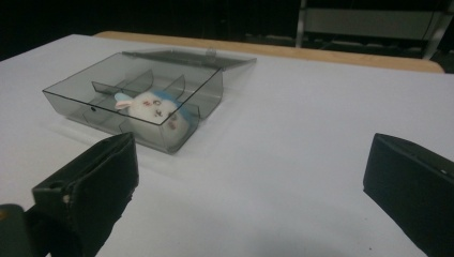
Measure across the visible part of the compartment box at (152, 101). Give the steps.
Physical span: about 20.6 cm
Edge pixels: (49, 101), (220, 101)
Span in the image = 220 - 49 = 171 px
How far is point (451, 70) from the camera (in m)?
1.485
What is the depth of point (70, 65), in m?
0.448
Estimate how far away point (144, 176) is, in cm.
22.2
